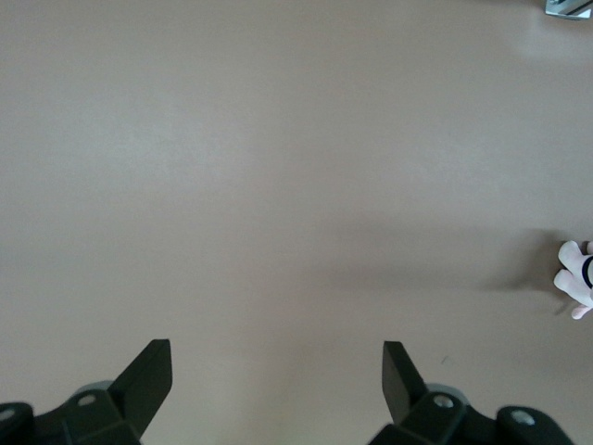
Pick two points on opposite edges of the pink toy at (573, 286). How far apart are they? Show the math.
Physical size ~ 14.3 cm
Opposite edges: (573, 241), (573, 317)
Apparent size = 317 - 241 = 76 px
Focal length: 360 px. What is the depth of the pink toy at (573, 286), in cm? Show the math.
Depth = focal length * physical size / apparent size = 360 * 14.3 / 76 = 67.7 cm
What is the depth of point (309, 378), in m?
0.685
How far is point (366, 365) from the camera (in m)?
0.688
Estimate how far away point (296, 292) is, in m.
0.661
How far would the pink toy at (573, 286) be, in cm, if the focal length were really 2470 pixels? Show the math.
Depth = focal length * physical size / apparent size = 2470 * 14.3 / 76 = 464.8 cm
